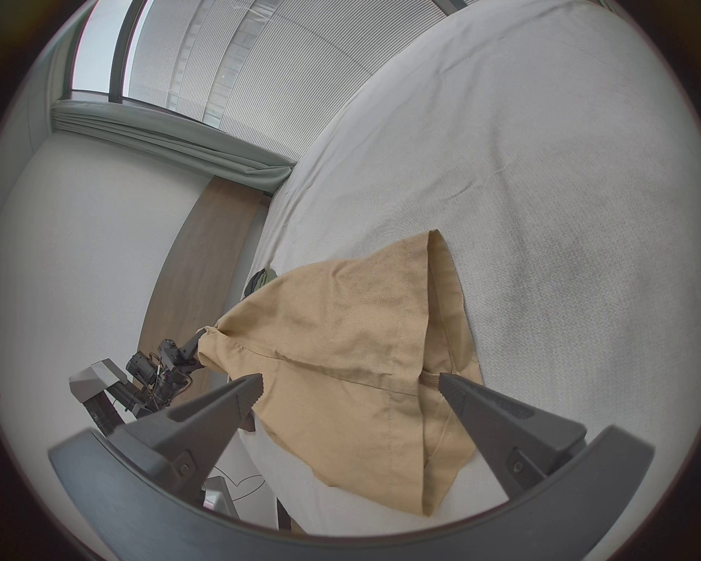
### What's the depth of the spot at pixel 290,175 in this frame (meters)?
about 1.075 meters

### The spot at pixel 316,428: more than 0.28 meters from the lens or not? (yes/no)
no

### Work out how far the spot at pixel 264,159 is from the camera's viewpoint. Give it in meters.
about 1.019 meters

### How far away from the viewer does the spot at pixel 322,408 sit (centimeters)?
about 14.9 centimeters

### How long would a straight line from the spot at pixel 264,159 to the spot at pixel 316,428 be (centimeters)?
about 136.5 centimeters

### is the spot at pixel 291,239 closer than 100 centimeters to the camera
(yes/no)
yes

